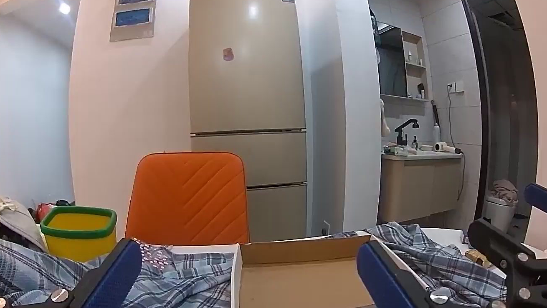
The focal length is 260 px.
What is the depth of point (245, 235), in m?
0.652
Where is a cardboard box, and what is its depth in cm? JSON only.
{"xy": [302, 288], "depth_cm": 33.2}
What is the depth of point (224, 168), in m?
0.699
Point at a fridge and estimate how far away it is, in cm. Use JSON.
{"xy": [244, 56], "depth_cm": 106.5}
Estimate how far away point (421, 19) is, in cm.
169.1
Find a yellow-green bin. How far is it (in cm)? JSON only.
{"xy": [80, 233], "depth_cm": 32.8}
